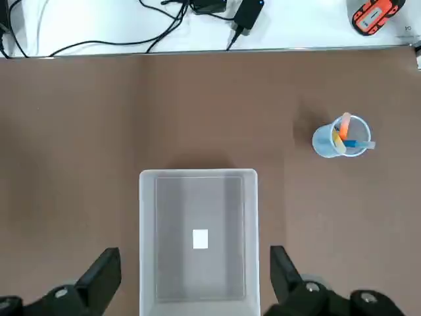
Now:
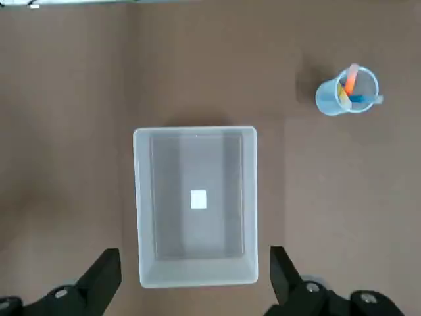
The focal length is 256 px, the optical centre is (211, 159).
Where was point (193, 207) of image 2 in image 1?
[194, 247]
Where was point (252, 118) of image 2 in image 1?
[253, 160]
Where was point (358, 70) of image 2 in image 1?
[351, 118]
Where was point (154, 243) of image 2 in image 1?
[155, 285]
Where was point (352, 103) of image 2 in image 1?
[347, 148]
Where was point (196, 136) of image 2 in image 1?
[199, 177]
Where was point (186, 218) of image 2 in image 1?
[188, 259]
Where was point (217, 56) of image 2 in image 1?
[219, 103]
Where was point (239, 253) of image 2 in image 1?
[240, 296]
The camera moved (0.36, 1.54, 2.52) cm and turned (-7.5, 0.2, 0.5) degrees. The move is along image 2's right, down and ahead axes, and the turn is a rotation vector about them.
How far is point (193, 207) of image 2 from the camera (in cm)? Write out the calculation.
In image 1: (194, 247)
Lens distortion: small
Corrected for the turn = (194, 247) rotated by (7.5, -0.2, -0.5) degrees = (194, 211)
Shift in y = 211 - 207 = 4 px, too small to triangulate
Estimated depth ≈ 60.0 cm
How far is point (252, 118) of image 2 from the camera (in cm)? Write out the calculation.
In image 1: (253, 160)
Lens distortion: small
Corrected for the turn = (253, 160) rotated by (7.5, -0.2, -0.5) degrees = (252, 126)
Shift in y = 126 - 118 = 8 px, too small to triangulate
Estimated depth ≈ 59.4 cm
